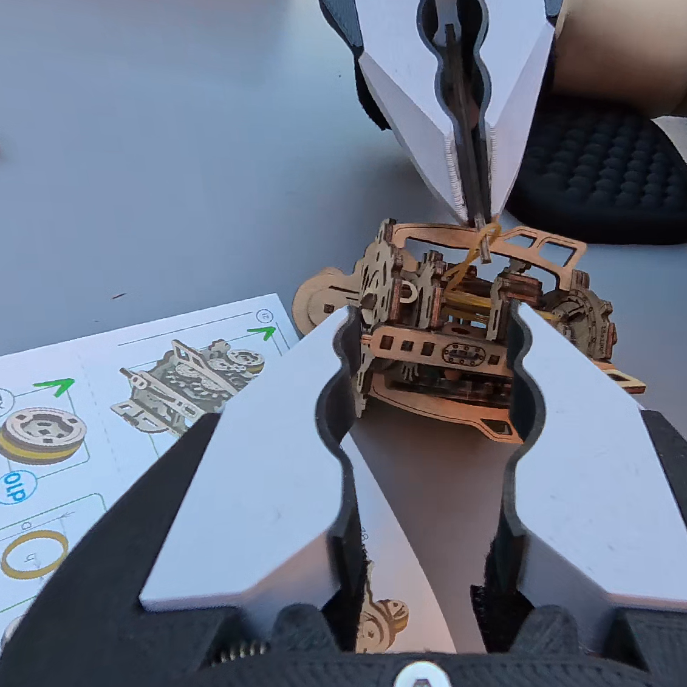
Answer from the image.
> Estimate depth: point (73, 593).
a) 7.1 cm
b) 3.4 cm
a
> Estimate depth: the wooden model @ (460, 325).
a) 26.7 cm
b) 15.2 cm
b
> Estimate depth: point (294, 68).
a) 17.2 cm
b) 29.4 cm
b
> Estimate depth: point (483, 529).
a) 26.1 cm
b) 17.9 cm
b
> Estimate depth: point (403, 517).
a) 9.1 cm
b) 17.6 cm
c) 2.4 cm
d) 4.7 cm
b
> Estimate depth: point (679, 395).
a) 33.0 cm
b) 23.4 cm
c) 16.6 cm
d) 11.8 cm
b
